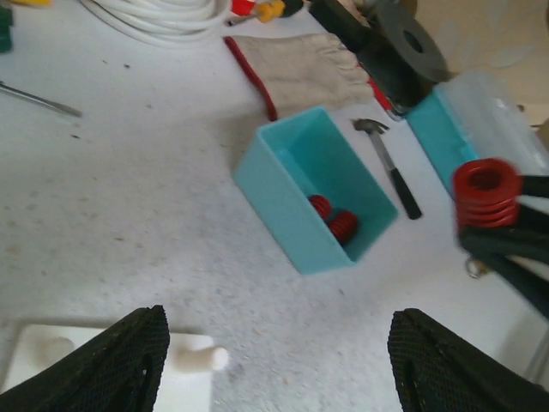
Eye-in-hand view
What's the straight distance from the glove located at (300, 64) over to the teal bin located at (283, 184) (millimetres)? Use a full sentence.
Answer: The Euclidean distance from the glove located at (300, 64) to the teal bin located at (283, 184) measures 254 millimetres.
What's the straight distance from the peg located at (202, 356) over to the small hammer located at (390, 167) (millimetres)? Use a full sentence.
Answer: The Euclidean distance from the peg located at (202, 356) to the small hammer located at (390, 167) measures 407 millimetres.
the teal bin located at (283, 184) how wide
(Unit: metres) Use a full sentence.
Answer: The estimated width of the teal bin located at (283, 184) is 0.146 metres.
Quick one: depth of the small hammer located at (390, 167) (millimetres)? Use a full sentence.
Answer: In this image, the depth of the small hammer located at (390, 167) is roughly 509 millimetres.
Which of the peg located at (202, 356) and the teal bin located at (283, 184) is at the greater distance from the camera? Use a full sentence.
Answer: As for the peg located at (202, 356) and the teal bin located at (283, 184), the farther away is the teal bin.
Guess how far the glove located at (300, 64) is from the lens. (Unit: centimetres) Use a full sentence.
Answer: The glove located at (300, 64) appears at a camera distance of 46.9 centimetres.
